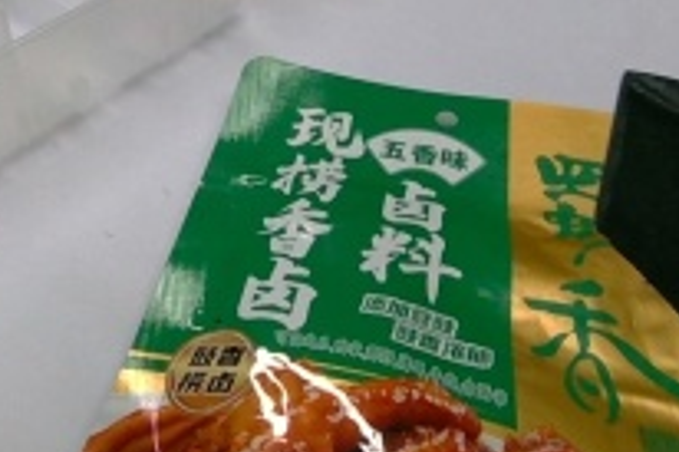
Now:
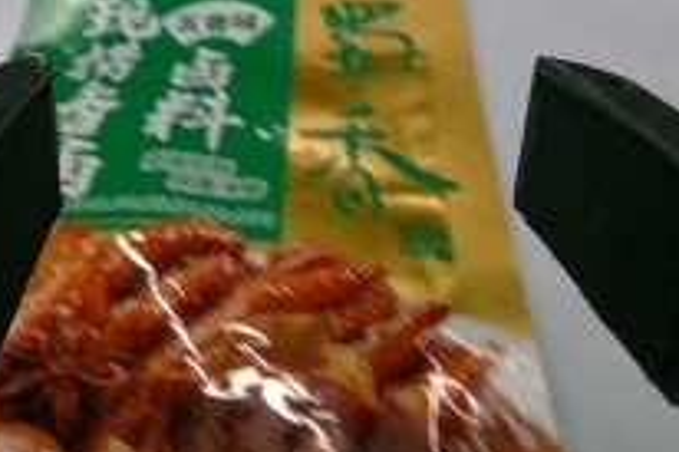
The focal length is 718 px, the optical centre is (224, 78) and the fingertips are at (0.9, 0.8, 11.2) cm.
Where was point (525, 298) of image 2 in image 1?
out of view
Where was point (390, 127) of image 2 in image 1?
[620, 312]
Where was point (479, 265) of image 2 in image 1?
out of view
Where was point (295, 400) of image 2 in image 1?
out of view
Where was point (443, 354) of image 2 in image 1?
out of view
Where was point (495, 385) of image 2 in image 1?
out of view
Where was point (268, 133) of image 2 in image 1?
[490, 294]
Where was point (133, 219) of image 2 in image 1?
[356, 369]
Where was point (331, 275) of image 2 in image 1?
out of view
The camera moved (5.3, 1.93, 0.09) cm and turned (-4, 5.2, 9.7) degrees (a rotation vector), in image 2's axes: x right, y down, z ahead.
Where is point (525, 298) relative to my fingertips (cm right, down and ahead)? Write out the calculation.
Match in image 1: out of view, so can't triangulate
Depth by eye: about 18.2 cm
Right of the camera = (x - centre x) * depth / focal length = (525 - 224) * 18.2 / 718 = 7.6 cm
Down from the camera = (y - centre y) * depth / focal length = (298 - 78) * 18.2 / 718 = 5.6 cm
From the fingertips = (right, down, depth) - fingertips = (7.6, 5.6, 18.2) - (0.9, 0.8, 11.2) = (6.7, 4.8, 7.0) cm
Is that point where the fingertips would close? no
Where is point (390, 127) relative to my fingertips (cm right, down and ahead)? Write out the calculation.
Match in image 1: (620, 312)
Lens distortion: small
Corrected for the turn = (620, 312) rotated by (4, -5.2, -9.7) degrees = (561, 189)
Parallax in x = 561 - 390 = 171 px
Pixels from centre = 561 - 224 = 337 px
Depth = (focal length * move right - pixels from centre * move ahead) / parallax = (718 * 5.3 - 337 * 0.09) / 171 = (3805.4 - 30.33) / 171 = 3775.07 / 171 = 22.1 cm
Right of the camera = (x - centre x) * depth / focal length = (390 - 224) * 22.1 / 718 = 5.1 cm
Down from the camera = (y - centre y) * depth / focal length = (127 - 78) * 22.1 / 718 = 1.5 cm
From the fingertips = (right, down, depth) - fingertips = (5.1, 1.5, 22.1) - (0.9, 0.8, 11.2) = (4.2, 0.7, 10.9) cm
Is that point where the fingertips would close? no
